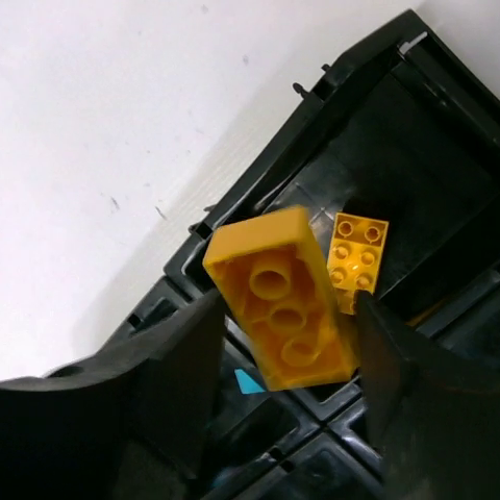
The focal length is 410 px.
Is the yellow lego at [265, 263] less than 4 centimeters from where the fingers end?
Yes.

